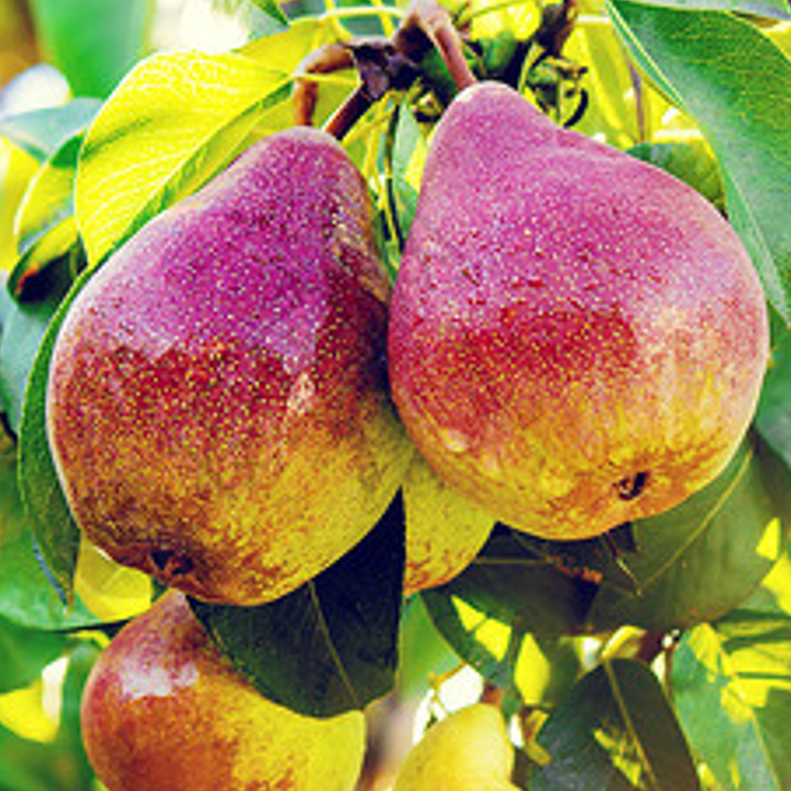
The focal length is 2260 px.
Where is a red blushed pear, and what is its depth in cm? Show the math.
Pixel: (232, 383)
Endpoints: (183, 589), (295, 131)
Size in pixels = √((295 − 183)² + (589 − 131)²) = 471 px
Real size ≈ 8.1 cm
Depth = focal length × real size / size in pixels = 2260 × 8.1 / 471 = 38.9 cm
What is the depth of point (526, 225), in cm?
38.1
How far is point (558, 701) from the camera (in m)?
0.517
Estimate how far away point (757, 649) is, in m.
0.512
